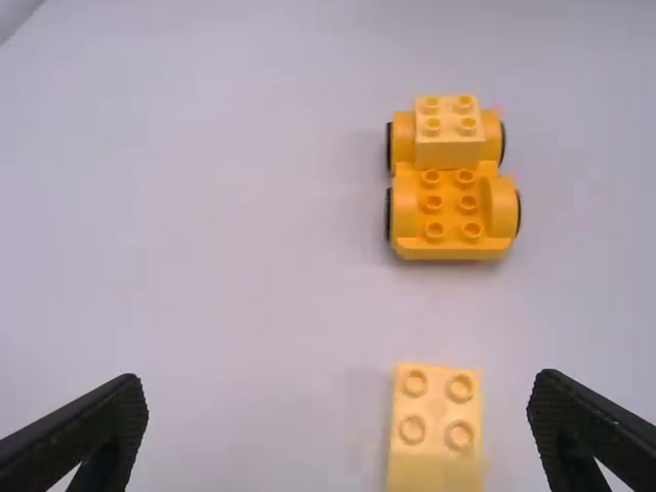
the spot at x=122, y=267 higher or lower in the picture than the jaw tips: higher
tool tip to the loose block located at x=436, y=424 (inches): 2.4
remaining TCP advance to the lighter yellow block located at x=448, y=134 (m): 0.124
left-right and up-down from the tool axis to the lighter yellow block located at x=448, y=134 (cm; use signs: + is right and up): (+5.3, +3.8)
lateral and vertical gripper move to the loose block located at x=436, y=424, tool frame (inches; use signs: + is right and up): (+1.3, -1.7)
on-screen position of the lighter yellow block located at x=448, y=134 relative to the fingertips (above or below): above
